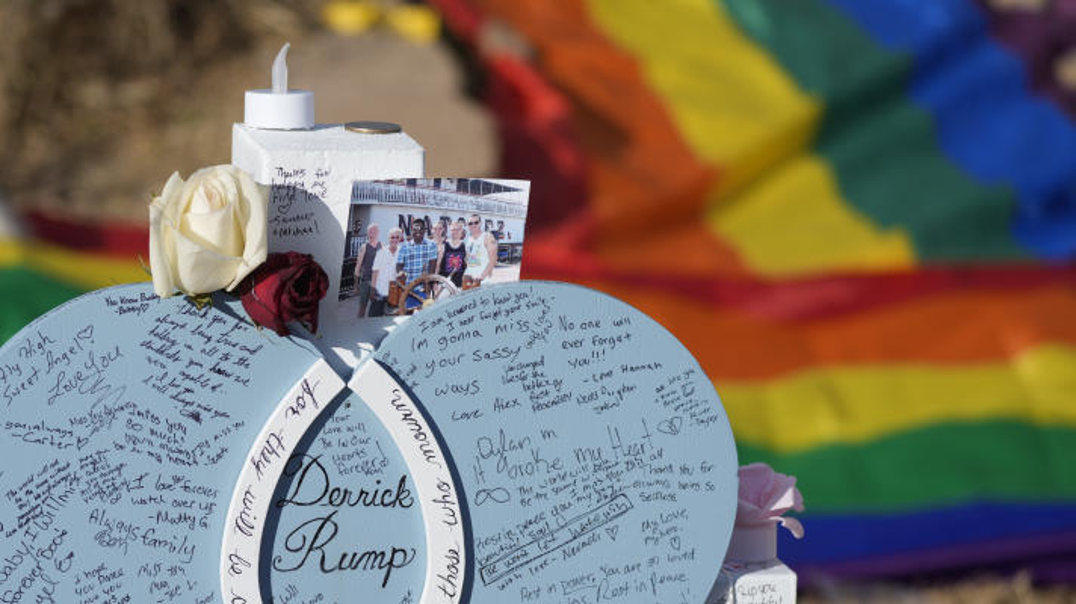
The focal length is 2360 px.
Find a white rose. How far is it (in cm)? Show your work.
Location: (207, 231)
Edges: (160, 295), (248, 175)
Size in pixels = √((248 - 160)² + (295 - 175)²) = 149 px
Actual size ≈ 7.3 cm
Depth = focal length × actual size / size in pixels = 2360 × 7.3 / 149 = 115.6 cm
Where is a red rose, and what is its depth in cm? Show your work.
Location: (284, 292)
Edges: (244, 305), (328, 278)
Size in pixels = √((328 - 244)² + (305 - 278)²) = 88 px
Actual size ≈ 4.4 cm
Depth = focal length × actual size / size in pixels = 2360 × 4.4 / 88 = 118.0 cm
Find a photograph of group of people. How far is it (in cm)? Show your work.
Location: (429, 242)
Edges: (342, 272), (526, 207)
Size in pixels = √((526 - 342)² + (272 - 207)²) = 195 px
Actual size ≈ 10.2 cm
Depth = focal length × actual size / size in pixels = 2360 × 10.2 / 195 = 123.4 cm
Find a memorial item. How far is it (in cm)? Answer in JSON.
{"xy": [337, 567], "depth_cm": 122.8}
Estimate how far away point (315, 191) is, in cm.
121.6
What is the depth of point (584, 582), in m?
1.26
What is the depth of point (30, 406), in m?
1.18
